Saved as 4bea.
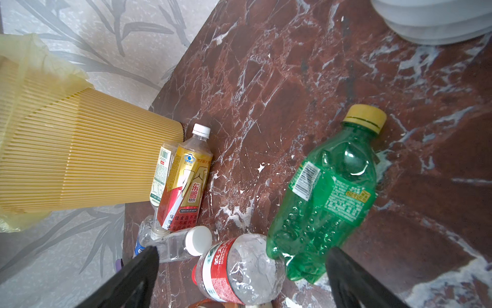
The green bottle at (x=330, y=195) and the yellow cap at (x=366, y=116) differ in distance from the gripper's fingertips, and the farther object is the yellow cap.
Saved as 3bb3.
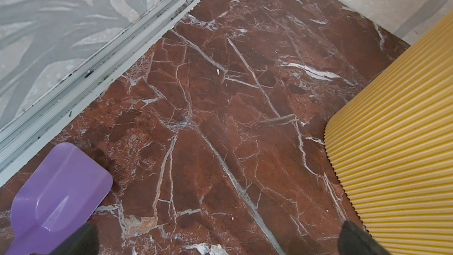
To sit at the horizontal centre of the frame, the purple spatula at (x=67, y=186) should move right.
